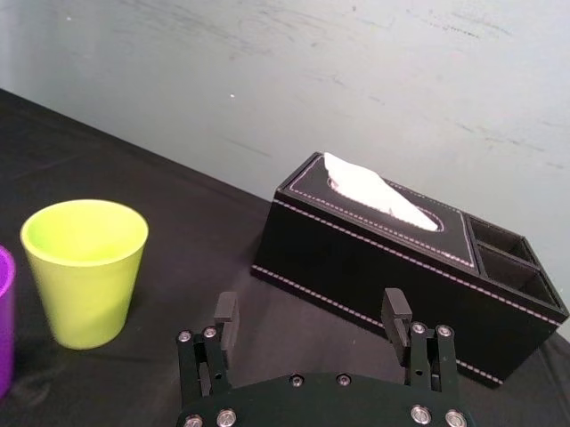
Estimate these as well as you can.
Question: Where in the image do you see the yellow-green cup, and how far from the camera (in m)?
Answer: <85, 268>, 0.178 metres

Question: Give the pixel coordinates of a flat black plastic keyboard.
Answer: I can't find the flat black plastic keyboard in this picture.

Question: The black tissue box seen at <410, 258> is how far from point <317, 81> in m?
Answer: 0.449 metres.

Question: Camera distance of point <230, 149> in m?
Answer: 0.740 metres.

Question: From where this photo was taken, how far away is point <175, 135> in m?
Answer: 0.770 metres.

